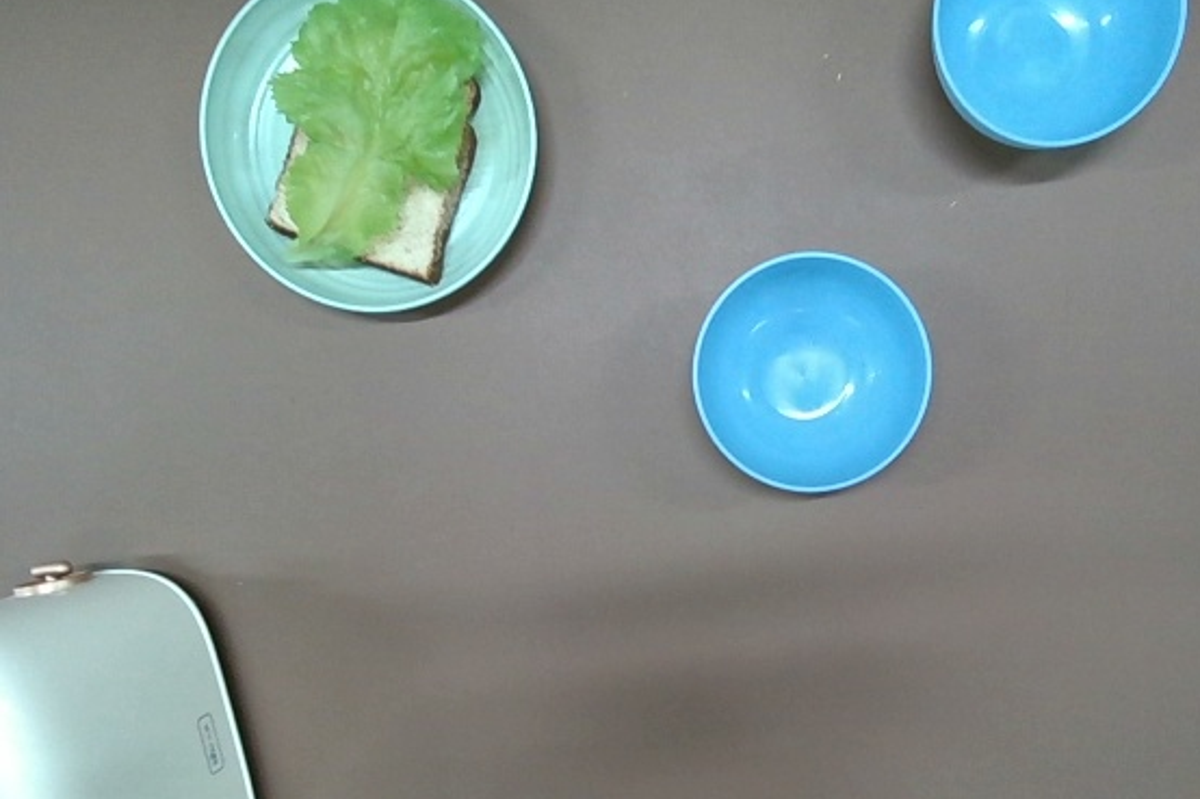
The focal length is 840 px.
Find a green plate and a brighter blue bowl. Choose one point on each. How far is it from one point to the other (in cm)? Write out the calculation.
Green plate: at (243, 126), depth ≈ 50.2 cm
Brighter blue bowl: at (1047, 66), depth ≈ 49.0 cm
Gap in the image plane ≈ 48.1 cm
Depth gap = 50.2 - 49.0 = 1.2 cm
Total distance = √(gap in the image plane² + depth gap²) = √(48.1² + 1.2²) = 48.1 cm
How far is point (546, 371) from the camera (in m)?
0.528
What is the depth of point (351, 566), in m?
0.548
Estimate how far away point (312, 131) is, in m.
0.477
